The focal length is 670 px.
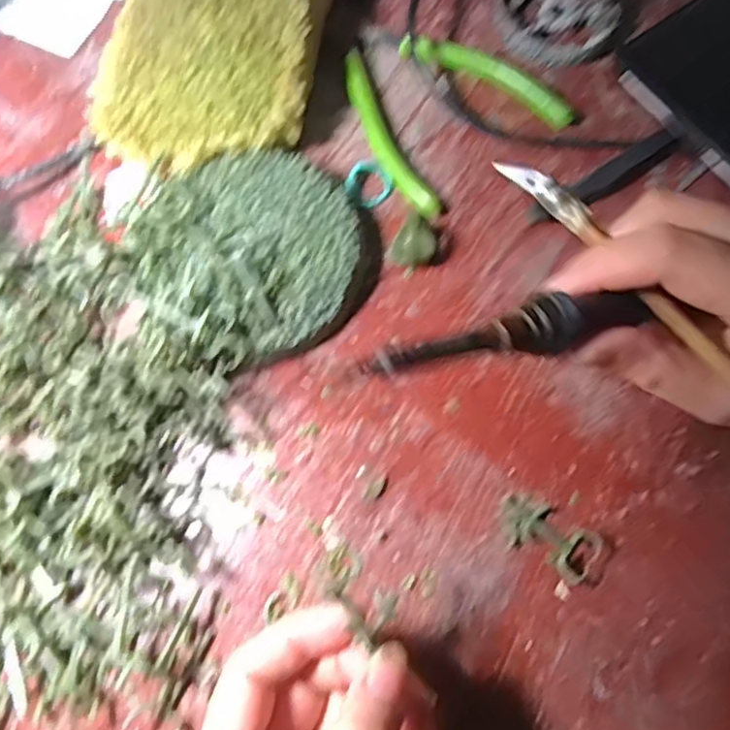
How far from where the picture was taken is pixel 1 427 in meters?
0.300

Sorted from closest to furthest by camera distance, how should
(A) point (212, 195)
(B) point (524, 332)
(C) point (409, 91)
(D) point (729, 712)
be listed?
(B) point (524, 332) < (D) point (729, 712) < (A) point (212, 195) < (C) point (409, 91)

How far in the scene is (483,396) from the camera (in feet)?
0.993

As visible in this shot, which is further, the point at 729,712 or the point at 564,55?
the point at 564,55

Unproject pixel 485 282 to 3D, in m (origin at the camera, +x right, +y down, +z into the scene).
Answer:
(0.059, -0.040, 0.319)

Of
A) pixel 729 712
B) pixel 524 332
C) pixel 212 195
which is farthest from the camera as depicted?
pixel 212 195

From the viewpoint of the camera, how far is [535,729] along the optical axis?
264mm

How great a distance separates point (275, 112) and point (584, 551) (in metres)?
0.245

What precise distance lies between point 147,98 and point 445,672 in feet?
0.952

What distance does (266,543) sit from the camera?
29.3 centimetres

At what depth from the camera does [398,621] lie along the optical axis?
0.278m

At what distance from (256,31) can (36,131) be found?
137mm

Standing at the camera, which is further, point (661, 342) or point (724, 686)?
point (724, 686)

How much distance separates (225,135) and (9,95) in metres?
0.144

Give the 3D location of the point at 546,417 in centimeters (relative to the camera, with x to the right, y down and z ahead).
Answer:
(8.3, 2.4, 29.8)

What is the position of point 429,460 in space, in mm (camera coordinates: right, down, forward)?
(29, 42, 297)

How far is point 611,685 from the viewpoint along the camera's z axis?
10.46 inches

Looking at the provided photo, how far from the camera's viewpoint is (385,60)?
0.360 meters

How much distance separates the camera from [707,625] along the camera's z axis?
0.266 metres

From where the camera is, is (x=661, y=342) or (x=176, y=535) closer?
(x=661, y=342)

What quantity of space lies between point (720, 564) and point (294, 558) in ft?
0.591

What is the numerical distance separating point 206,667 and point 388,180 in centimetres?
23.4

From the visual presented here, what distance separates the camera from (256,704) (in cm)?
23.7
